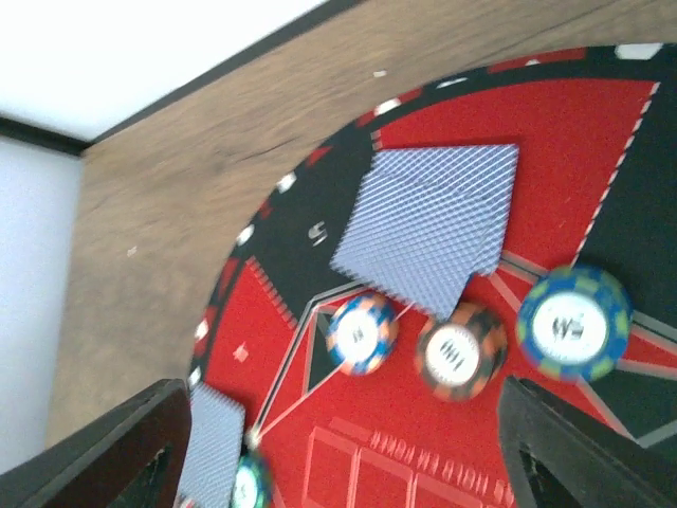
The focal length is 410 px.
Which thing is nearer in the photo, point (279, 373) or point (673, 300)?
point (673, 300)

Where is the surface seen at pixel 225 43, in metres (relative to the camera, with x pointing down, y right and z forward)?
(-0.192, -0.101, 0.375)

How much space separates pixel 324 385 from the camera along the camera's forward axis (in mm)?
261

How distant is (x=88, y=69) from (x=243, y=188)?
24.1 cm

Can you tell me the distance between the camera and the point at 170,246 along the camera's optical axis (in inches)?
16.49

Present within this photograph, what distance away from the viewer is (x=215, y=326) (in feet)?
1.133

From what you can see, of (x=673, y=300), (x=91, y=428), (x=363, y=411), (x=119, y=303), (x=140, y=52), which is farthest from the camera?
(x=119, y=303)

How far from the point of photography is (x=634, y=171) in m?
0.168

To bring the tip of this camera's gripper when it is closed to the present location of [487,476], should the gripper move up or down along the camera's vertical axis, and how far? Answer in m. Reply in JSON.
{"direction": "down", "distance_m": 0.069}

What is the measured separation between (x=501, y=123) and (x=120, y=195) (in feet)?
1.567

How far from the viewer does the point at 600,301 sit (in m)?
0.159

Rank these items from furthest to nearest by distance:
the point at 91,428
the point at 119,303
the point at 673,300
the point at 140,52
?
the point at 119,303
the point at 140,52
the point at 673,300
the point at 91,428

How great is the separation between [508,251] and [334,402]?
137mm

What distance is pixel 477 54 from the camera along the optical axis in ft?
0.734

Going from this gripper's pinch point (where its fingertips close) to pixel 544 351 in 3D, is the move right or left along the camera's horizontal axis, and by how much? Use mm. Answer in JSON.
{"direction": "right", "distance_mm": 84}

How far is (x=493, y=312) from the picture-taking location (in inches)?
7.77

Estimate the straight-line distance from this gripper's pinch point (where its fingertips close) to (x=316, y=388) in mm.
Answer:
177

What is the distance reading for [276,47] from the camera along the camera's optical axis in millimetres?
347

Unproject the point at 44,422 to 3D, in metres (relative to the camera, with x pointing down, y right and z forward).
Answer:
(0.261, -0.451, 0.632)

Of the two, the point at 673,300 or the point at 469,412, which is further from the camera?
the point at 469,412

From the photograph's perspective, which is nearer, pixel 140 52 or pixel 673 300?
pixel 673 300

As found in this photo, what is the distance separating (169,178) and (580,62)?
0.385 m

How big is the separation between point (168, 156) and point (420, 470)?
0.394m

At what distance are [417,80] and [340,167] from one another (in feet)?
0.235

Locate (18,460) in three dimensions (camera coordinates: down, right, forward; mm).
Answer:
(306, -470, 605)

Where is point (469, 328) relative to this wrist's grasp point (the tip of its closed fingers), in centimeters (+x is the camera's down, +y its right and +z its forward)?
(0.1, 6.1, 10.0)

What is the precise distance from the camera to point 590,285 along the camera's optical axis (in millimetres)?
162
